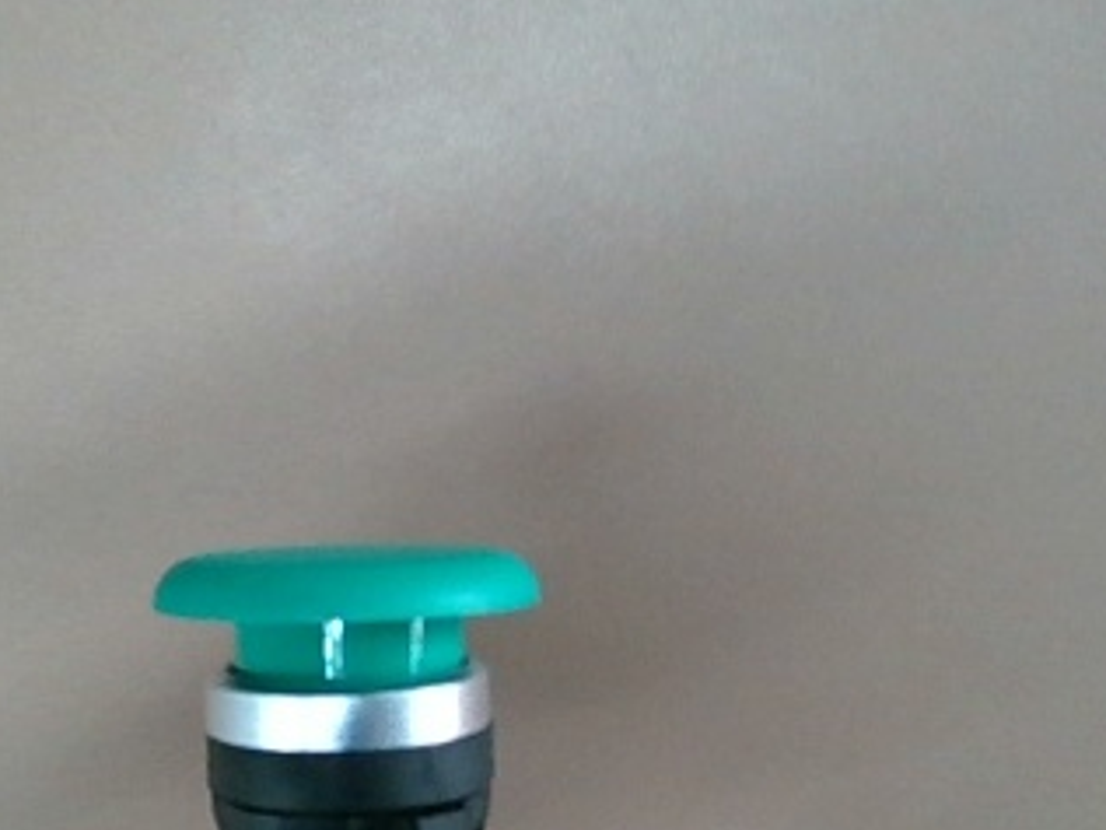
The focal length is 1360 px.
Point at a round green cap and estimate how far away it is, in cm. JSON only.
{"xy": [330, 618], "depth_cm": 13.1}
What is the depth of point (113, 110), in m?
0.314
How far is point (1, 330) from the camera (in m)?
0.328
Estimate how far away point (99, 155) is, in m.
0.317
